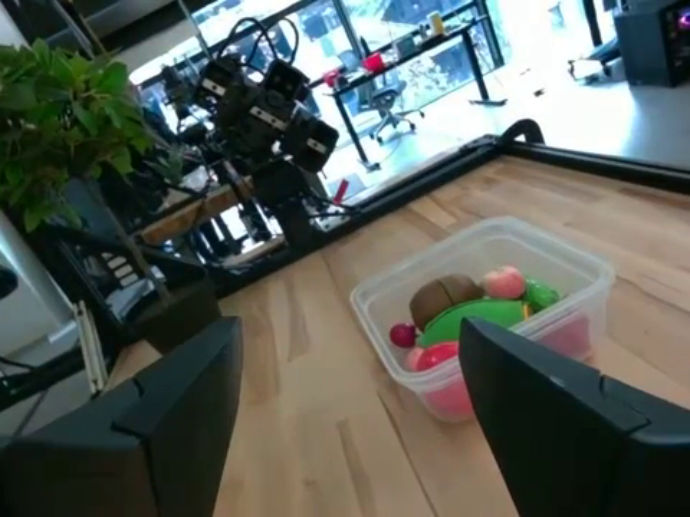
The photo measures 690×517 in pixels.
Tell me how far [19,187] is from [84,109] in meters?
0.11

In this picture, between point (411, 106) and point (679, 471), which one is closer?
point (679, 471)

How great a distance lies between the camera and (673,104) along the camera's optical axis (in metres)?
2.78

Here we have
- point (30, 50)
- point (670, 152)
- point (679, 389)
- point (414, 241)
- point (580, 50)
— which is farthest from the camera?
point (580, 50)

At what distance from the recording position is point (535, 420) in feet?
0.26

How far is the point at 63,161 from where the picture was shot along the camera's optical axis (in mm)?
496

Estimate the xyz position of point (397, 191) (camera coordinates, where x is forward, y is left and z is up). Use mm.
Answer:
(800, -88, 114)

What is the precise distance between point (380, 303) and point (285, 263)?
34.3cm

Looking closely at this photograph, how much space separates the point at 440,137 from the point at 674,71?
150.3cm

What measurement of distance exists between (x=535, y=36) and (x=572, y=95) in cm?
71.7

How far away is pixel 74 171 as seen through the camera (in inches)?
20.12

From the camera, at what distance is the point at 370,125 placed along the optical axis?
13.104ft

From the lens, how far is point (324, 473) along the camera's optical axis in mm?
355

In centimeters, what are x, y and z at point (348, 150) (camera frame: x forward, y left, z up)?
(402.4, -2.6, 93.3)

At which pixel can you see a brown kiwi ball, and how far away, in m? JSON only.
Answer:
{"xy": [446, 293], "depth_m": 0.422}

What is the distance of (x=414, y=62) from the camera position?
154.29 inches

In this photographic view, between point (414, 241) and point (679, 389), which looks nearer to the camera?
point (679, 389)

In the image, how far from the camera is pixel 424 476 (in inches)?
12.52
